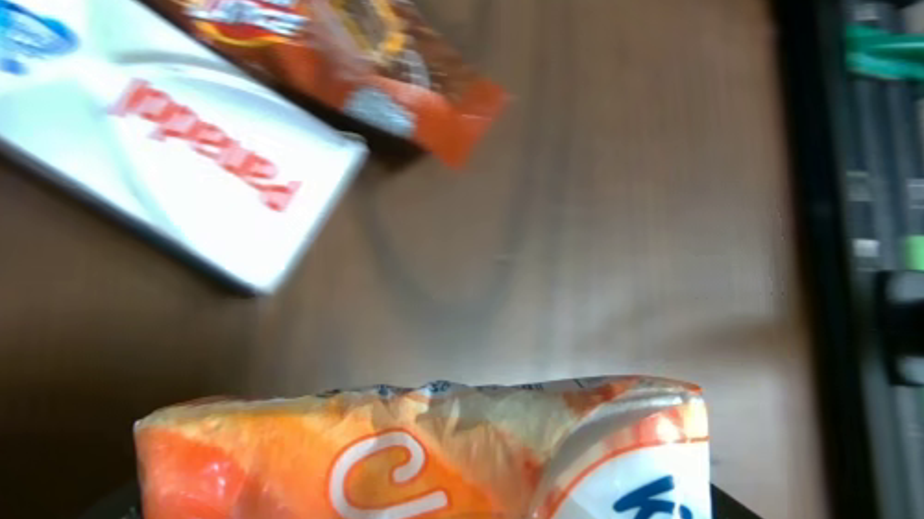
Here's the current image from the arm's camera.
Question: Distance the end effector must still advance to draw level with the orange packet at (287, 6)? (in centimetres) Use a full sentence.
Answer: The along-axis distance from the fingertips to the orange packet at (287, 6) works out to 12 centimetres.

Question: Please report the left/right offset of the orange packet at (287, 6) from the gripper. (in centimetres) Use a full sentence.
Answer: Measured sideways from the fingers, the position of the orange packet at (287, 6) is 4 centimetres left.

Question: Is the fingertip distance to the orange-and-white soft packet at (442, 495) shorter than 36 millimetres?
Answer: yes

